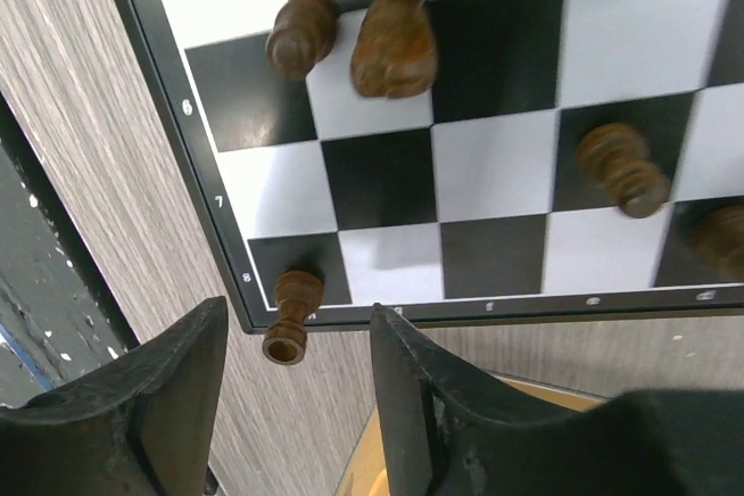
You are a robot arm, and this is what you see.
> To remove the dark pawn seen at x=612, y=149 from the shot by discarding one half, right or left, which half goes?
right
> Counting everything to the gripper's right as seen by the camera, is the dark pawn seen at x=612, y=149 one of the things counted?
yes
